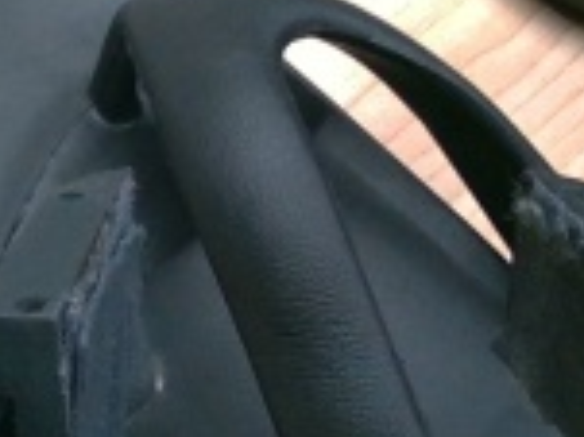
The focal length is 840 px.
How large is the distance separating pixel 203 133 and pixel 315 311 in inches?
1.41

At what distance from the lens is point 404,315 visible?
0.194 metres

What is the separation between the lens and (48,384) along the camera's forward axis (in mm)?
72

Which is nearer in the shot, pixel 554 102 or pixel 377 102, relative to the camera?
pixel 377 102

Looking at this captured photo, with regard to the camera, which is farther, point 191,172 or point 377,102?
point 377,102

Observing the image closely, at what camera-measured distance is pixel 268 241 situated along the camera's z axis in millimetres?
106

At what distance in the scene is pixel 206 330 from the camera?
17.2 cm

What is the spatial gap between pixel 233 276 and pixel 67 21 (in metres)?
0.119

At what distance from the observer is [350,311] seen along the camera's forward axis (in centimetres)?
10.0

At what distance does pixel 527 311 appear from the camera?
110mm

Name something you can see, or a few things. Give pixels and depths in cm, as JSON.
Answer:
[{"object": "strap", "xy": [257, 129], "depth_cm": 12.1}]

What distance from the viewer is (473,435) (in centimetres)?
18.3

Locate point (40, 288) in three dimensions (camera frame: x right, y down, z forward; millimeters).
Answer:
(-23, 6, 76)

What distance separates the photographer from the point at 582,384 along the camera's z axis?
9.4 cm

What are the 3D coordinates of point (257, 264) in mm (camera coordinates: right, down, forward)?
(-4, 6, 105)

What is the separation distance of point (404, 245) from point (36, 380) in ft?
0.460

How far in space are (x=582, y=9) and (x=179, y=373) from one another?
19.7cm

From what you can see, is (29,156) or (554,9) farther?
(554,9)
